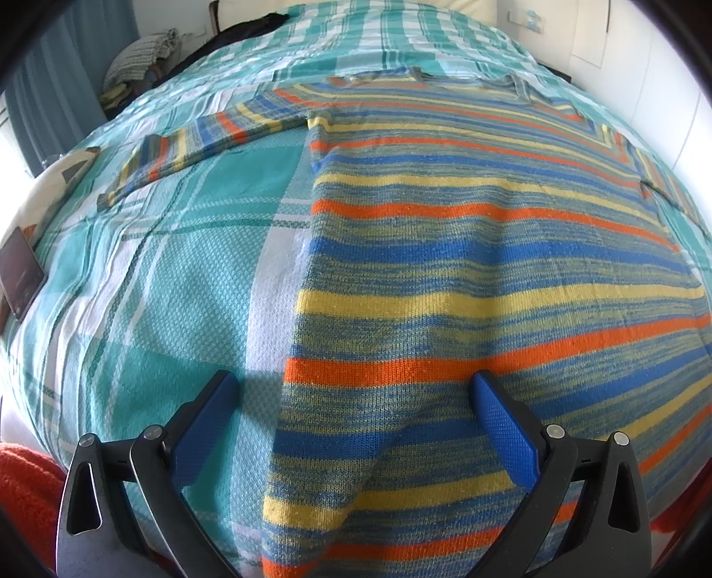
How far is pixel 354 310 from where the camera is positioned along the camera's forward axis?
106 mm

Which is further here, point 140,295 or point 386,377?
point 140,295

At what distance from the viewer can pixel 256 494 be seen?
0.254 ft

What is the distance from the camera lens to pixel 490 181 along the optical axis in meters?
0.144

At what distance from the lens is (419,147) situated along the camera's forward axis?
167 millimetres

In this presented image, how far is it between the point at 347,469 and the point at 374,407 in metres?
0.024

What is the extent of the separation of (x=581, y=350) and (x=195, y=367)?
16.9 centimetres

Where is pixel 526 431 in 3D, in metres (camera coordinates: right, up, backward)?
(0.051, -0.040, -0.060)

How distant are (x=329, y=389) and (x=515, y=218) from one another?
128mm

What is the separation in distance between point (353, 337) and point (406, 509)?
0.067m

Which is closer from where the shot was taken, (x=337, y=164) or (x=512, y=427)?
(x=512, y=427)

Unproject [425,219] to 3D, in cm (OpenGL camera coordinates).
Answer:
(3.6, 3.7, -12.9)

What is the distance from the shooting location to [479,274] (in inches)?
4.36

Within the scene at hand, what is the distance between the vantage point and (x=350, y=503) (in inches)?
2.83

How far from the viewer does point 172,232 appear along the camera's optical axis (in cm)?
14.3

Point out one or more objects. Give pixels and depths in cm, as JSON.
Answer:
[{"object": "striped knit sweater", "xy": [467, 249], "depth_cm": 11.7}]

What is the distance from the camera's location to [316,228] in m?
0.125

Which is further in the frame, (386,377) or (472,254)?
(472,254)
